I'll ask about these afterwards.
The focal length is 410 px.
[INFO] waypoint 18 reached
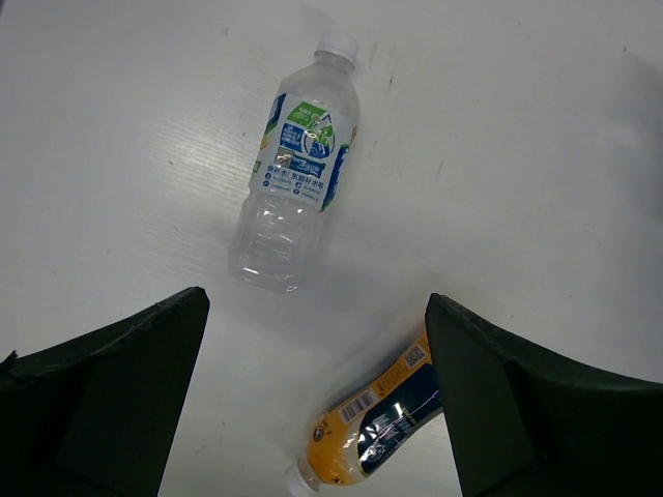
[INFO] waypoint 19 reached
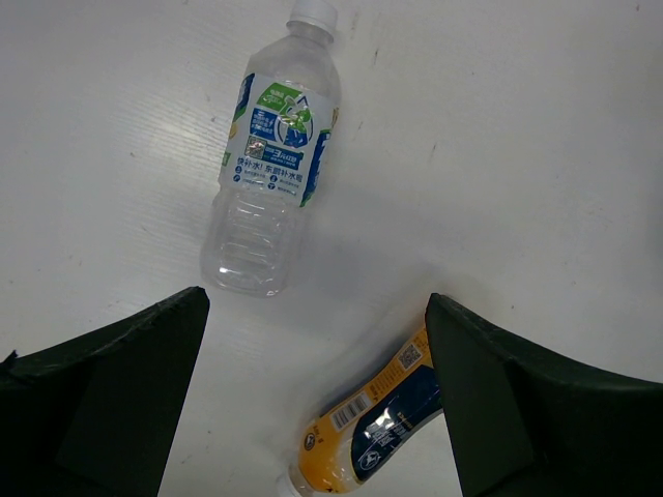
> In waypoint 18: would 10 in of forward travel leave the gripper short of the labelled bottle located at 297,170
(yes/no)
No
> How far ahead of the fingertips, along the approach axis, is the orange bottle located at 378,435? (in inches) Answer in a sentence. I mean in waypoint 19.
Moving straight along its axis, the tool tip reaches the level of the orange bottle located at 378,435 after 0.3 in.
